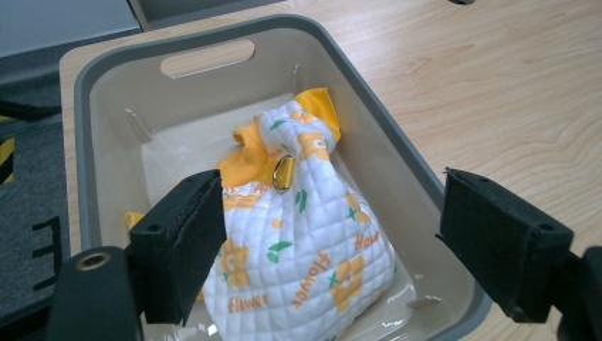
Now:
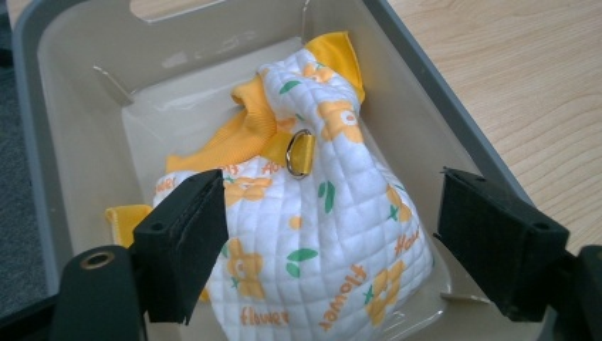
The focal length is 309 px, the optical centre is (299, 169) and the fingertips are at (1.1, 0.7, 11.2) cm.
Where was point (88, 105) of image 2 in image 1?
[119, 138]
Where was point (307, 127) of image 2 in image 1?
[289, 153]
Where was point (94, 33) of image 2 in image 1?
[131, 84]
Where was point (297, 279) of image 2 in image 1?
[275, 264]
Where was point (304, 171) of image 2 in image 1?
[286, 185]
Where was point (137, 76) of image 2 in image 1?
[156, 119]
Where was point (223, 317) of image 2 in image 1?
[214, 308]
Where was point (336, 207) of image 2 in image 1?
[307, 207]
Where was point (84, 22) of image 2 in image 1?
[125, 75]
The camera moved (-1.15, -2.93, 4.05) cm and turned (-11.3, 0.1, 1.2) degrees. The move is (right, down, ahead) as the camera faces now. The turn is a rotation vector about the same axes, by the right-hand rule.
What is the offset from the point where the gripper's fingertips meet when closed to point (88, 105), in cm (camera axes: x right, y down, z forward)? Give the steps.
Match in image 1: (119, 138)
Lens distortion: small
Corrected for the turn = (119, 138) rotated by (11.3, -0.1, -1.2) degrees = (110, 78)
Shift in y = 78 - 105 = -27 px
Pixels from centre = 78 - 169 = -91 px
Depth = (focal length * move down - pixels from centre * move ahead) / shift = (309 * (-2.93) - (-91) * 4.05) / (-27) = (-905.37 - (-368.55)) / (-27) = -536.82 / (-27) = 19.9 cm
Right of the camera ~ -13.8 cm
Down from the camera ~ -4.2 cm
From the fingertips = (right, down, depth) - fingertips = (-13.8, -4.2, 19.9) - (1.1, 0.7, 11.2) = (-14.9, -4.9, 8.7) cm
Would closing now pinch that exact spot? no
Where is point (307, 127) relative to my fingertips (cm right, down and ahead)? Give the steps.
Match in image 1: (289, 153)
Lens distortion: small
Corrected for the turn = (289, 153) rotated by (11.3, -0.1, -1.2) degrees = (287, 91)
Shift in y = 91 - 127 = -36 px
Pixels from centre = 91 - 169 = -78 px
Depth = (focal length * move down - pixels from centre * move ahead) / shift = (309 * (-2.93) - (-78) * 4.05) / (-36) = (-905.37 - (-315.9)) / (-36) = -589.47 / (-36) = 16.4 cm
Right of the camera = (x - centre x) * depth / focal length = (307 - 299) * 16.4 / 309 = 0.4 cm
Down from the camera = (y - centre y) * depth / focal length = (127 - 169) * 16.4 / 309 = -2.2 cm
From the fingertips = (right, down, depth) - fingertips = (0.4, -2.2, 16.4) - (1.1, 0.7, 11.2) = (-0.7, -2.9, 5.2) cm
Would closing now pinch that exact spot? no
